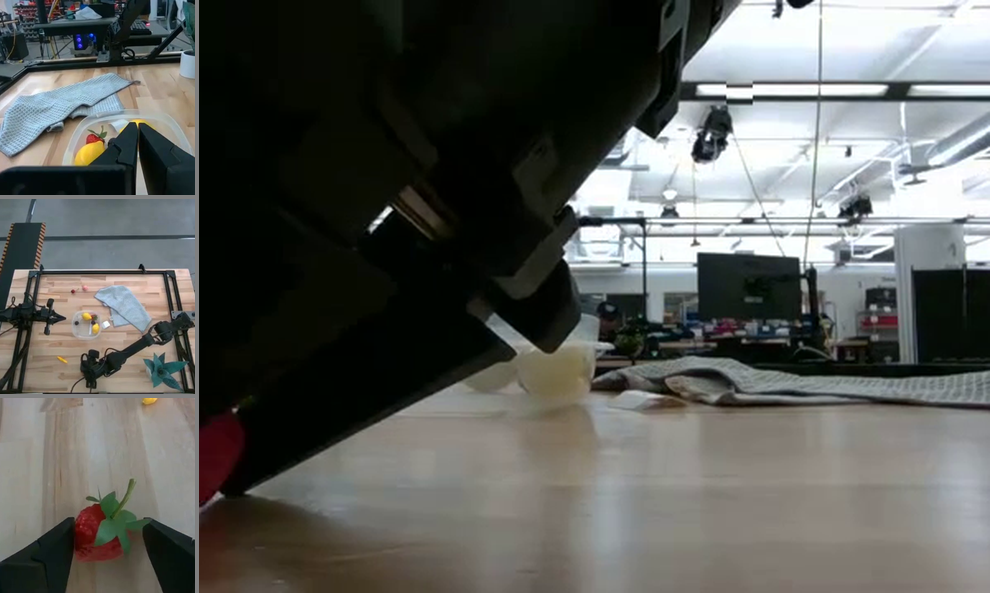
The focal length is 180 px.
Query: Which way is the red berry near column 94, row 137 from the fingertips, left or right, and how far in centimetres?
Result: Maybe 5.5 centimetres left.
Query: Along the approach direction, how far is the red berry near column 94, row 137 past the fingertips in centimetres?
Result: Close to 15.1 centimetres.
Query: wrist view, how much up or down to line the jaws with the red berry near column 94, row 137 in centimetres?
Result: Moving 10.2 centimetres down aligns it.
